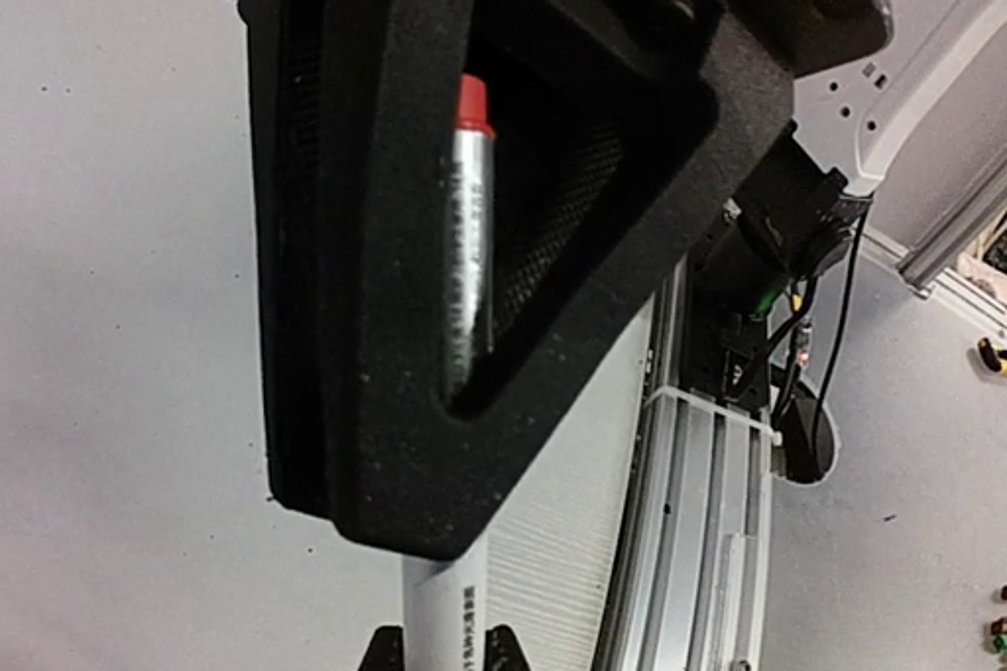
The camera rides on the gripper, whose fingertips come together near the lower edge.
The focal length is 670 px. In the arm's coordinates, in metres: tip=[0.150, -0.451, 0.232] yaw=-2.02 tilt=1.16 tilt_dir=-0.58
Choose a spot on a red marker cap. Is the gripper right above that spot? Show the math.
Red marker cap: pixel (474, 122)
Where the gripper would land: (453, 647)
Error right in the image ≈ -0.017 m (measured parallel to the ground, though from here the point appears right of the landing spot)
Error up in the image ≈ 0.034 m
Image right, in the arm's axes = (cos(yaw), sin(yaw)) = (cos(-2.02), sin(-2.02)) = (-0.434, -0.901)
Image up, in the arm's axes = (-sin(yaw), cos(yaw)) = (0.901, -0.434)
Move = error right × image right + error up × image up = -0.017 × (-0.434, -0.901) + 0.034 × (0.901, -0.434) = (0.038, 0.001) m
Target = tip + move = (0.150, -0.451) + (0.038, 0.001) = (0.188, -0.450) m
Distance to move = √(0.038² + 0.001²) = 0.038 m
Lined up (within 0.02 m)? 0.038 ≥ 0.02, so no
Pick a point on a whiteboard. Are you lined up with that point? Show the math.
Whiteboard: pixel (134, 624)
Where the gripper would land: (453, 647)
Error right in the image ≈ -0.089 m
Error up in the image ≈ 0.037 m
Image right, in the arm's axes = (cos(yaw), sin(yaw)) = (cos(-2.02), sin(-2.02)) = (-0.434, -0.901)
Image up, in the arm's axes = (-sin(yaw), cos(yaw)) = (0.901, -0.434)
Move = error right × image right + error up × image up = -0.089 × (-0.434, -0.901) + 0.037 × (0.901, -0.434) = (0.072, 0.064) m
Target = tip + move = (0.150, -0.451) + (0.072, 0.064) = (0.222, -0.387) m
Distance to move = √(0.072² + 0.064²) = 0.096 m
Lined up (within 0.02 m)? 0.096 ≥ 0.02, so no
